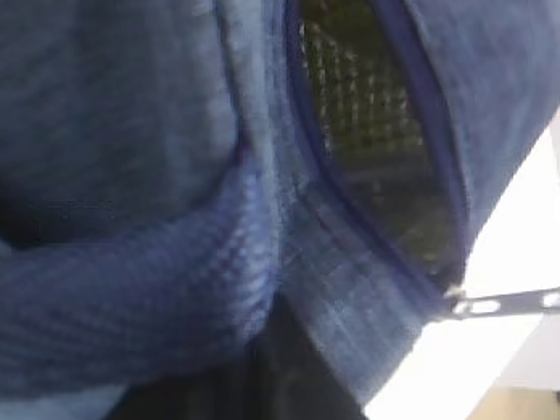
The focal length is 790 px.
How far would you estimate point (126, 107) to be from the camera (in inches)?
3.66

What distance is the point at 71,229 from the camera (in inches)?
4.14

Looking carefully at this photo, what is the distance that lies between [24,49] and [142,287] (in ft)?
0.104

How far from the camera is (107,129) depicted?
0.095 m

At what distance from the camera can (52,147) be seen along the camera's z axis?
0.324ft

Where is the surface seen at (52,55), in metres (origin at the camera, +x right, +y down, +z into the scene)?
(-0.027, -0.018, 0.092)

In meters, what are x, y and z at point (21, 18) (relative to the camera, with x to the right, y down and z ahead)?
(-0.030, -0.022, 0.089)

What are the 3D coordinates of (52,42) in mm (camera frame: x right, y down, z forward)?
(-27, -20, 91)

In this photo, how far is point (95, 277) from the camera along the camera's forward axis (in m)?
0.088

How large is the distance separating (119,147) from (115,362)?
0.085 ft

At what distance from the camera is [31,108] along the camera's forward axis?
9.6 centimetres

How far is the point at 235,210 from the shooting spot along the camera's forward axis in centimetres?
9.2

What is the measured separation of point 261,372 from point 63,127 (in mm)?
38

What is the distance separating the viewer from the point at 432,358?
0.500m

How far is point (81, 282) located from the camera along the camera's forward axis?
8.7 cm

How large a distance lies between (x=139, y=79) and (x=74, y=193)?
2.0cm

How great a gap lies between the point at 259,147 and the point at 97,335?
29 mm

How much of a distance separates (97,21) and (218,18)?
1.4 cm
